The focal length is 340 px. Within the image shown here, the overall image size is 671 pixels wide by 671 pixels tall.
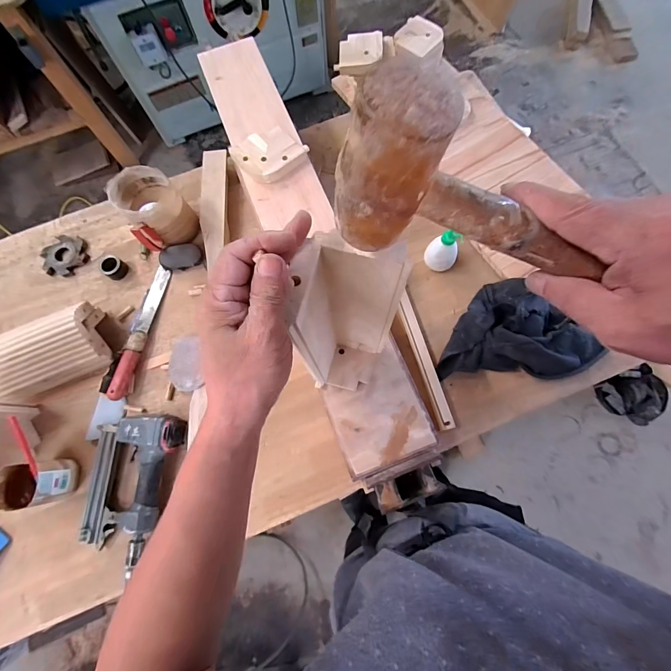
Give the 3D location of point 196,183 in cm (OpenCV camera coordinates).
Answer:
(-34.1, -37.3, 83.3)

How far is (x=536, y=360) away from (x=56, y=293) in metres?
1.01

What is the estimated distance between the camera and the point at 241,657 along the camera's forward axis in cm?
119.2

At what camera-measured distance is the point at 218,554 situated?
0.863 feet

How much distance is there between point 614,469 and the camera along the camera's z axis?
135.2 cm

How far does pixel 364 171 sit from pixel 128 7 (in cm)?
164.9

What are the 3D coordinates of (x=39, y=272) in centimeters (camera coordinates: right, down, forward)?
(-67.3, -14.4, 77.5)

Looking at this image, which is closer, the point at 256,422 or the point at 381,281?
the point at 256,422

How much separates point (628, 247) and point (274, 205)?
52.2 cm

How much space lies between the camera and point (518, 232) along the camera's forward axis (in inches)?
7.91

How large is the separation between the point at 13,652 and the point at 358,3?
319.6cm

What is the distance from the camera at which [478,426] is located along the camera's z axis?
2.171 ft

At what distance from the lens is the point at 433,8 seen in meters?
1.79

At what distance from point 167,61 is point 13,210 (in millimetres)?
1174

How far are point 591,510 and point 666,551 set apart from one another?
0.956 feet

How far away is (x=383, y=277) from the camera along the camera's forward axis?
319mm

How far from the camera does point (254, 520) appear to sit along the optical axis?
61.1 cm

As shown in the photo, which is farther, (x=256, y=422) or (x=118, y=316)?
(x=118, y=316)

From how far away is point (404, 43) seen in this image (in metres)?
0.73

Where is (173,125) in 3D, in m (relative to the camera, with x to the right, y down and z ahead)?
(-0.808, -1.045, 1.698)

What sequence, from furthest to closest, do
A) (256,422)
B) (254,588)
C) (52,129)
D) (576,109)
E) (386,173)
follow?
1. (576,109)
2. (52,129)
3. (254,588)
4. (256,422)
5. (386,173)

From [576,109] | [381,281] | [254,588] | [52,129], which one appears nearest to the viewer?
[381,281]

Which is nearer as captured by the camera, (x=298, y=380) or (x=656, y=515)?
(x=298, y=380)
